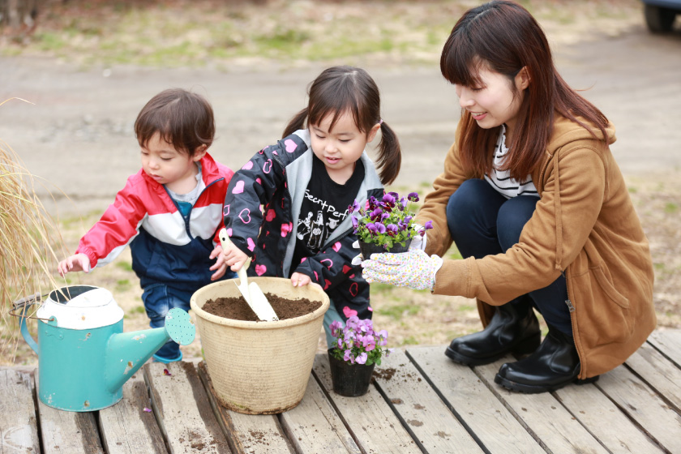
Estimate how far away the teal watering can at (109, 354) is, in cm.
340.1
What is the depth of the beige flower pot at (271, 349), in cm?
338.4
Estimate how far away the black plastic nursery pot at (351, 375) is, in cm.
350.6
